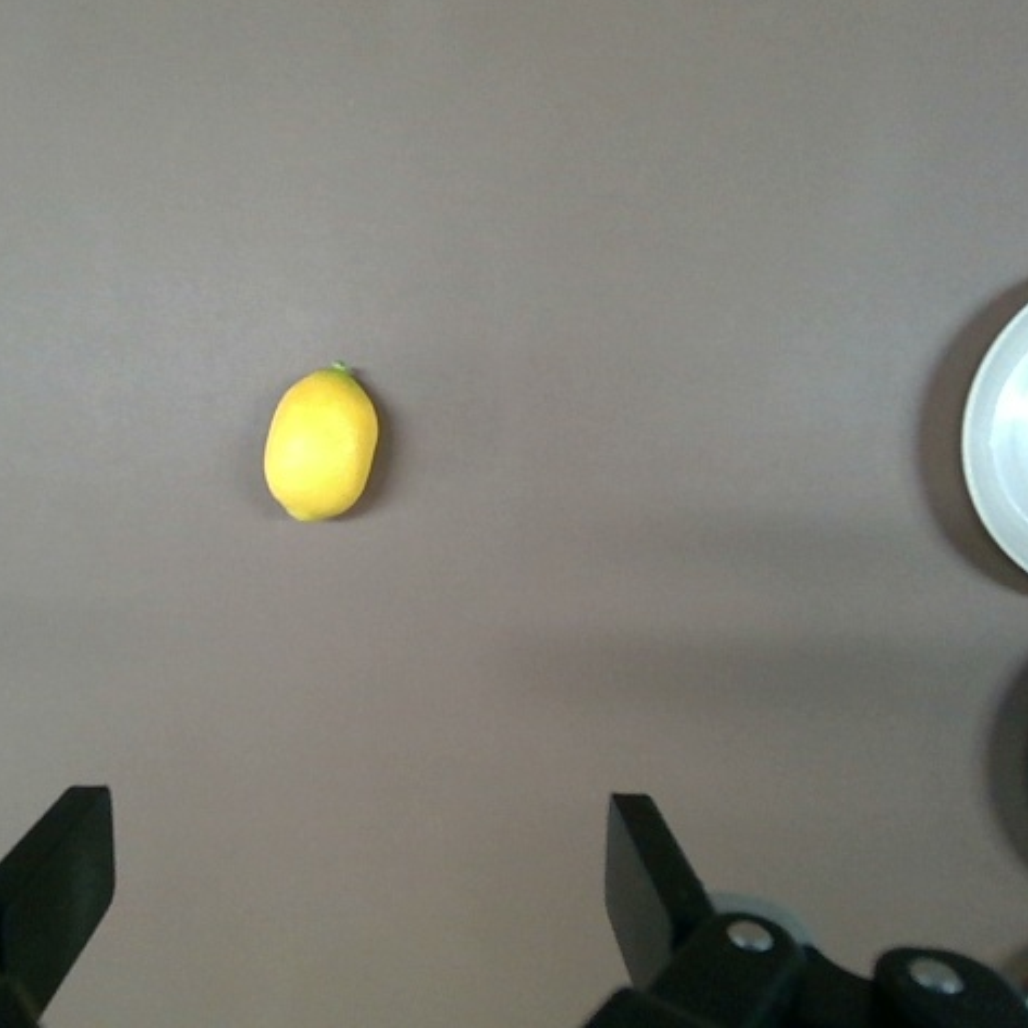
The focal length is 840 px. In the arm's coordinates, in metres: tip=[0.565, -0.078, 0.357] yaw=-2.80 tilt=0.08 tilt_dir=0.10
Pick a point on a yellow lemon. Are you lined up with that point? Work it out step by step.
Yellow lemon: pixel (324, 443)
Spot straight below the gripper: (446, 577)
Offset right in the picture ~ -0.064 m
Offset up in the picture ~ 0.082 m
Picture right, in the arm's axes = (cos(yaw), sin(yaw)) = (cos(-2.80), sin(-2.80)) = (-0.942, -0.335)
Picture up, in the arm's axes = (-sin(yaw), cos(yaw)) = (0.335, -0.942)
Move = offset right * picture right + offset up * picture up = -0.064 * (-0.942, -0.335) + 0.082 * (0.335, -0.942) = (0.088, -0.056) m
Goal = tip + move = (0.565, -0.078) + (0.088, -0.056) = (0.653, -0.134) m
Length of the move = sqrt(0.088**2 + (-0.056)**2) = 0.104 m
Lined up (within 0.02 m)? 0.104 >= 0.02, so no
